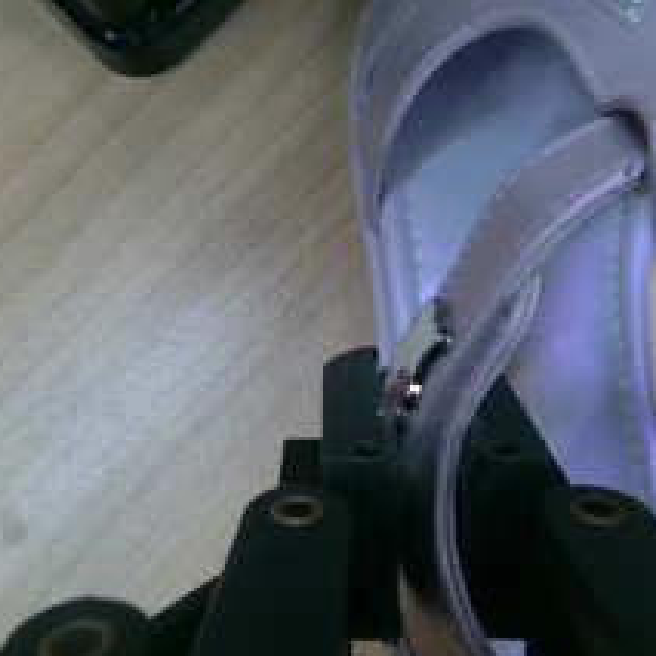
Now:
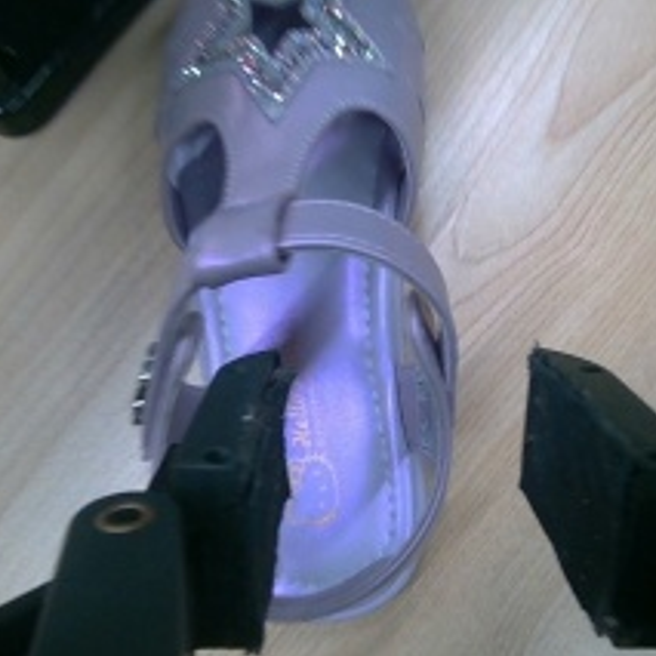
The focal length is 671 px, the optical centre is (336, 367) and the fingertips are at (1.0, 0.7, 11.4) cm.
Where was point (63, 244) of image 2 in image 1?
[186, 220]
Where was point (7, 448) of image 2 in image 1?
[93, 474]
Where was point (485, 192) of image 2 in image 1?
out of view
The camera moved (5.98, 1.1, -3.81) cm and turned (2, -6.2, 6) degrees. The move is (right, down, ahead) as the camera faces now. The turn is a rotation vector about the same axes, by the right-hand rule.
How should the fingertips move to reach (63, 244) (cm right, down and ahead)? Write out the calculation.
Match in image 1: (186, 220)
Lens distortion: small
With the camera's turn undone = (186, 220) rotated by (-2, 6.2, -6) degrees = (248, 259)
Disparity in x = 248 - 63 = 185 px
Pixels from centre = 248 - 336 = -88 px
Depth = (focal length · move right - pixels from centre · move ahead) / disparity = (671 · 5.98 - (-88) · (-3.81)) / 185 = (4012.58 - 335.28) / 185 = 3677.3 / 185 = 19.9 cm
Right of the camera = (x - centre x) · depth / focal length = (63 - 336) · 19.9 / 671 = -8.1 cm
Down from the camera = (y - centre y) · depth / focal length = (244 - 367) · 19.9 / 671 = -3.6 cm
From the fingertips = (right, down, depth) - fingertips = (-8.1, -3.6, 19.9) - (1.0, 0.7, 11.4) = (-9.1, -4.3, 8.5) cm
Would the fingertips close on that exact spot? no
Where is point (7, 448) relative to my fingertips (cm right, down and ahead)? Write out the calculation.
Match in image 1: (93, 474)
Lens distortion: small
With the camera's turn undone = (93, 474) rotated by (-2, 6.2, -6) degrees = (184, 515)
Disparity in x = 184 - 7 = 177 px
Pixels from centre = 184 - 336 = -152 px
Depth = (focal length · move right - pixels from centre · move ahead) / disparity = (671 · 5.98 - (-152) · (-3.81)) / 177 = (4012.58 - 579.12) / 177 = 3433.46 / 177 = 19.4 cm
Right of the camera = (x - centre x) · depth / focal length = (7 - 336) · 19.4 / 671 = -9.5 cm
Down from the camera = (y - centre y) · depth / focal length = (448 - 367) · 19.4 / 671 = 2.3 cm
From the fingertips = (right, down, depth) - fingertips = (-9.5, 2.3, 19.4) - (1.0, 0.7, 11.4) = (-10.5, 1.6, 8.0) cm
Would the fingertips close on that exact spot? no
